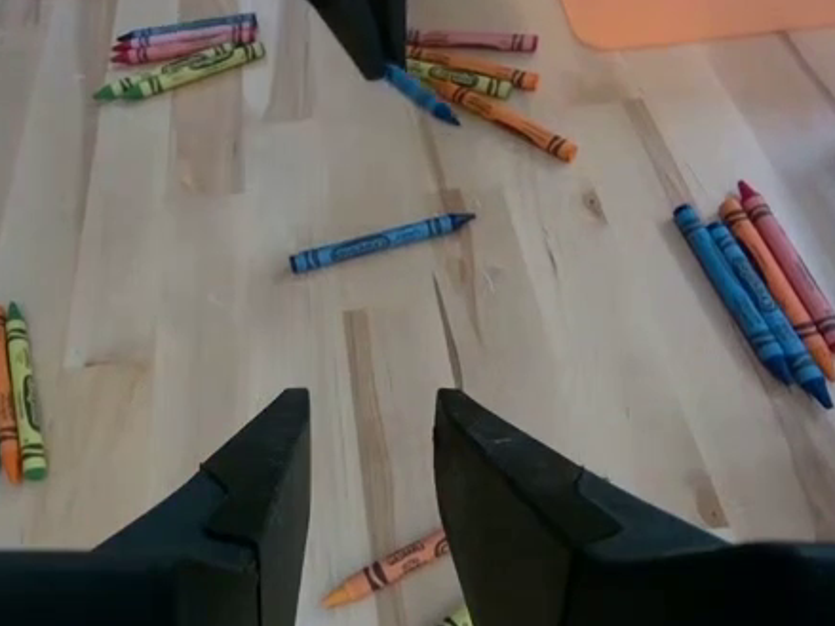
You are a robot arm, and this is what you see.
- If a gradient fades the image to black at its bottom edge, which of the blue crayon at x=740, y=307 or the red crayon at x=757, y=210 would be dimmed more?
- The blue crayon
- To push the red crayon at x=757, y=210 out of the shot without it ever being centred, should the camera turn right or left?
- Left
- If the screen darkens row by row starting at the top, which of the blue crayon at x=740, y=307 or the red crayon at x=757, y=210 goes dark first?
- The red crayon
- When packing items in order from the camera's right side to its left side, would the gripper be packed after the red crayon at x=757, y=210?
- Yes
